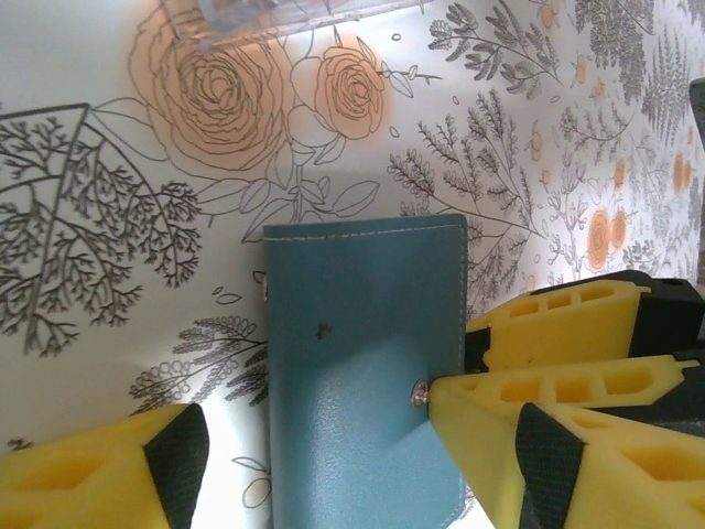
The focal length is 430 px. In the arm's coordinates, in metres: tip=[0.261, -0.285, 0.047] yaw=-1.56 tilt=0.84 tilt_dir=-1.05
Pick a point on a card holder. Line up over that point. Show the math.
Card holder: at (353, 364)
Going straight down, the gripper lands at: (321, 403)
Gap right in the picture ≈ 0.009 m
Gap up in the picture ≈ 0.009 m
Picture right, in the arm's axes = (cos(yaw), sin(yaw)) = (cos(-1.56), sin(-1.56)) = (0.011, -1.000)
Picture up, in the arm's axes = (-sin(yaw), cos(yaw)) = (1.000, 0.011)
Move = gap right × picture right + gap up × picture up = 0.009 × (0.011, -1.000) + 0.009 × (1.000, 0.011) = (0.009, -0.009) m
Goal = tip + move = (0.261, -0.285) + (0.009, -0.009) = (0.270, -0.294) m
Length of the move = √(0.009² + (-0.009)²) = 0.013 m
Lined up before moving (within 0.02 m)? 0.013 < 0.02, so yes
